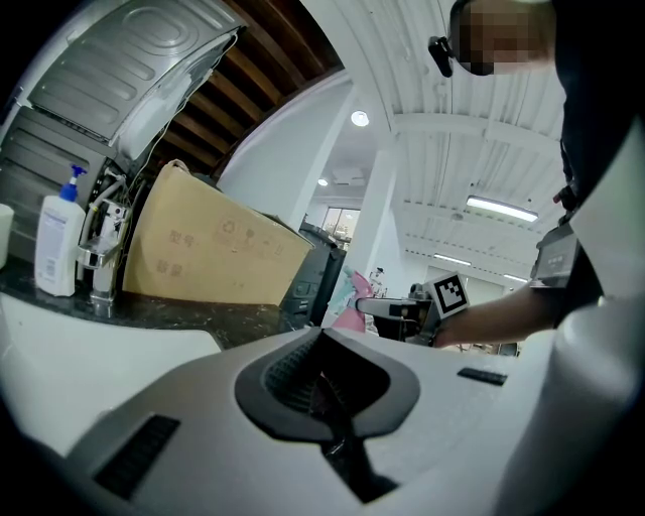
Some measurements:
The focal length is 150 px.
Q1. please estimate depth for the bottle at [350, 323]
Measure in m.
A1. 0.26

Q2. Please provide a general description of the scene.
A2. The photo is a wide-angle indoor view with a dark countertop on the left holding a white bottle with a blue pump, a metal fixture and a cardboard box. On the right, a person in dark clothing extends an arm towards a device bearing a black-and-white marker. A white ceiling with bright lights is visible above.

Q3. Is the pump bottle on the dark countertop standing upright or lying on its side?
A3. The pump bottle is standing upright.

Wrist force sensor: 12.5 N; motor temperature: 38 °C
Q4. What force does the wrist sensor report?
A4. 12.5 N

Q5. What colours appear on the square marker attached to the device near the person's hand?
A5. Black and white

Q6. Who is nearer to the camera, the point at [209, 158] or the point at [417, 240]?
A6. point at [209, 158]

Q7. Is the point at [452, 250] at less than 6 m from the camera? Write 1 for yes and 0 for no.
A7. 1

